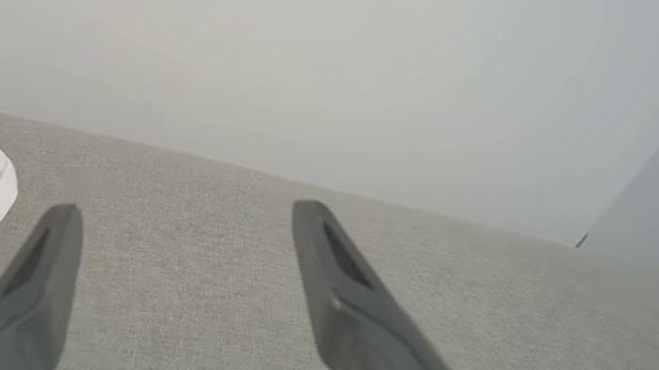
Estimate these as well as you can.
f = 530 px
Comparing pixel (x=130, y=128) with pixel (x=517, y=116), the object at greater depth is pixel (x=517, y=116).
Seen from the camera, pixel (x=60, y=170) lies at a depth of 358 millimetres.
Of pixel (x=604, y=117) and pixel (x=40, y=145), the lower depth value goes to pixel (x=40, y=145).
